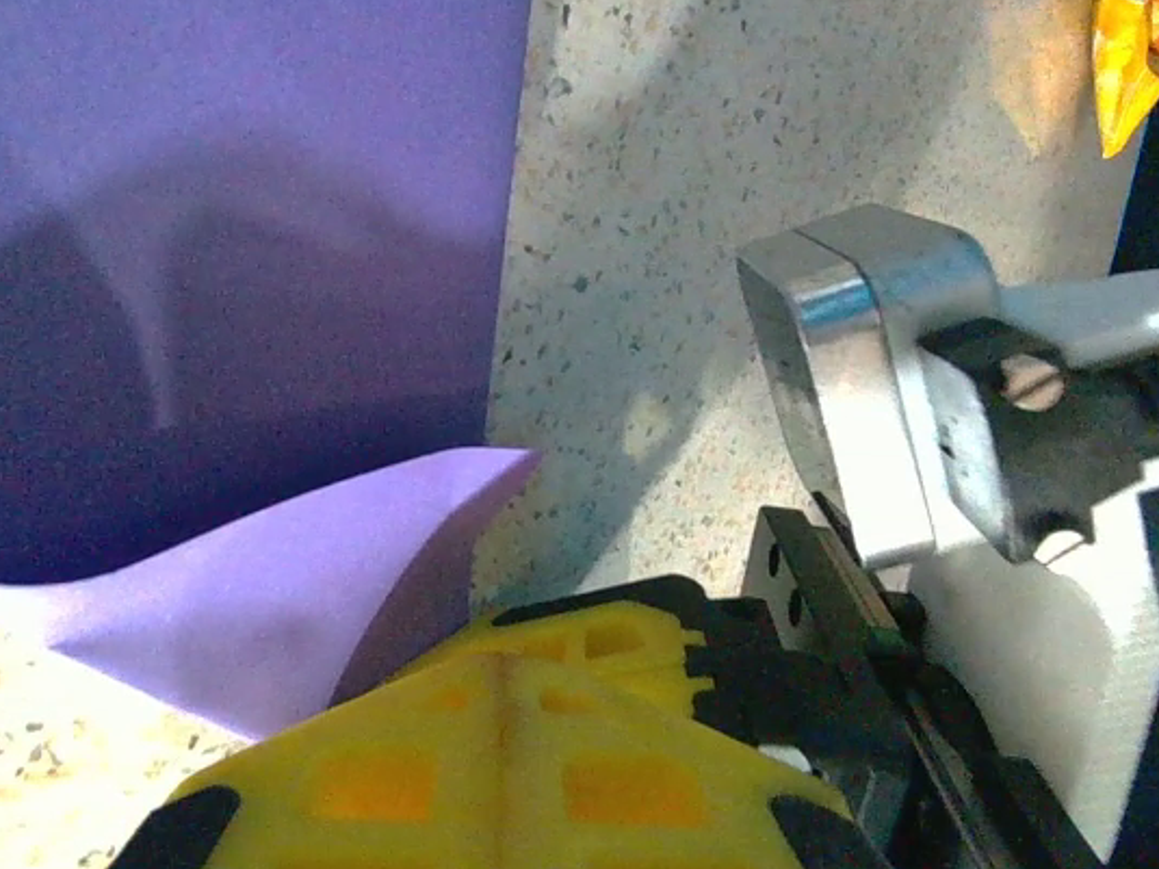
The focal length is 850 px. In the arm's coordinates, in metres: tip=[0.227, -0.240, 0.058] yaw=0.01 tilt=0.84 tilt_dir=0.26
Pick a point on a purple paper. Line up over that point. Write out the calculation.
Purple paper: at (159, 139)
Spot straight below the gripper: (279, 571)
Gap right in the image ≈ -0.009 m
Gap up in the image ≈ 0.060 m
Image right, in the arm's axes = (cos(yaw), sin(yaw)) = (cos(0.01), sin(0.01)) = (1.000, 0.010)
Image up, in the arm's axes = (-sin(yaw), cos(yaw)) = (-0.010, 1.000)
Move = gap right · image right + gap up · image up = -0.009 · (1.000, 0.010) + 0.060 · (-0.010, 1.000) = (-0.010, 0.060) m
Goal = tip + move = (0.227, -0.240) + (-0.010, 0.060) = (0.217, -0.180) m
Length of the move = √((-0.010)² + 0.060²) = 0.061 m
Lined up before moving (within 0.02 m)? 0.061 ≥ 0.02, so no
